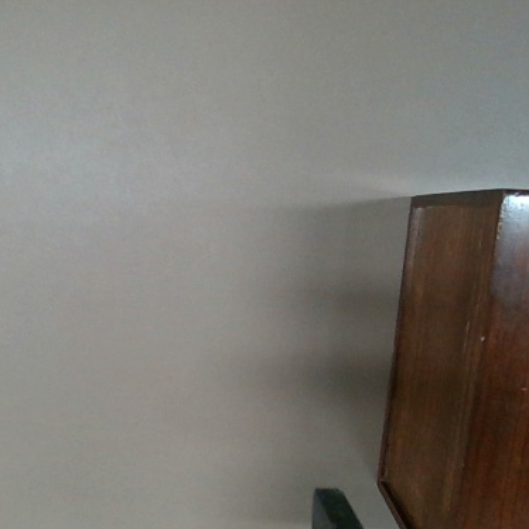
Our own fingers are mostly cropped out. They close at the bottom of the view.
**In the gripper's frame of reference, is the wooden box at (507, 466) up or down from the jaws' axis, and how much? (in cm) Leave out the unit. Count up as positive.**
-8.6

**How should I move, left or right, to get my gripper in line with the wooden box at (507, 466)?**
right

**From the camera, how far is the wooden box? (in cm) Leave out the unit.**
43.6

